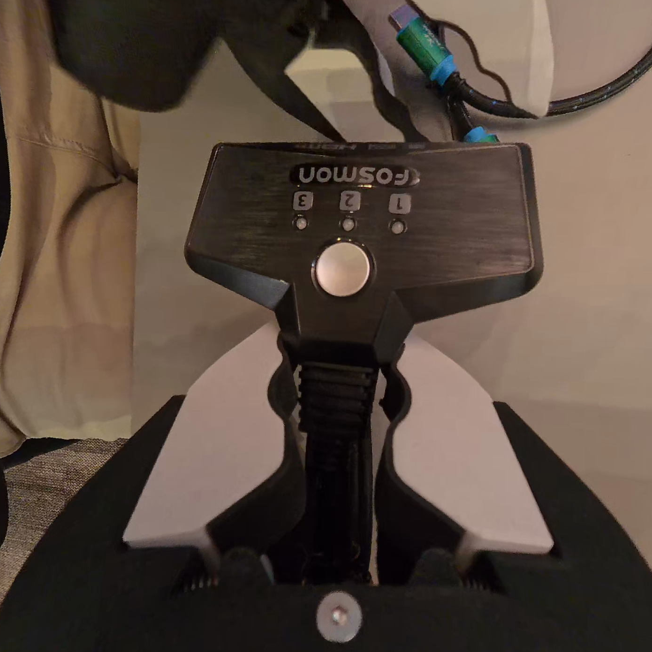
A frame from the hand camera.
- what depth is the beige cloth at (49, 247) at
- It's about 12 inches away.
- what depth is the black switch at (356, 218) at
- It's about 4 inches away.
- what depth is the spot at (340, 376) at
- It's about 4 inches away.
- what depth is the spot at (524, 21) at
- It's about 5 inches away.
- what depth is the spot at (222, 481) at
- It's about 3 inches away.
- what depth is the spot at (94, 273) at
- It's about 12 inches away.
